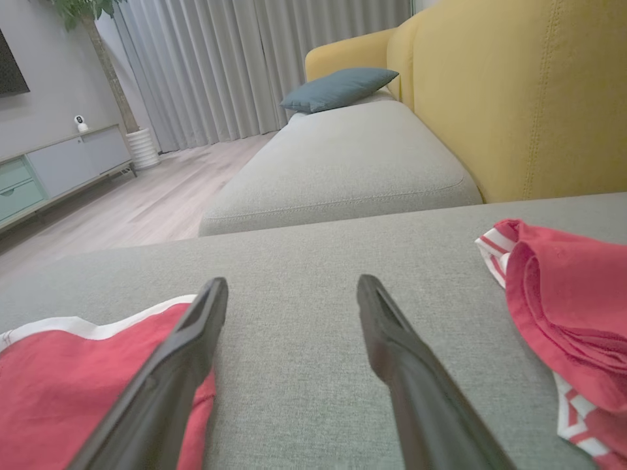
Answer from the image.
Depth comparison of the point at 2,188 and the point at 488,344: the farther is the point at 2,188.
Measured from the camera, the point at 43,385 is 17 cm away.
The estimated depth of the point at 543,70 from the camera is 44 cm.
The point at 43,385 and the point at 12,275 sit about 182 cm from each other.
Taking depth into account, the point at 543,70 and the point at 2,188 are 256 cm apart.
Judging by eye, the point at 107,395 is 18 cm from the camera.
The actual distance between the point at 107,395 and the point at 488,344 is close to 23 cm.
The point at 140,129 has a depth from the camera of 334 cm.
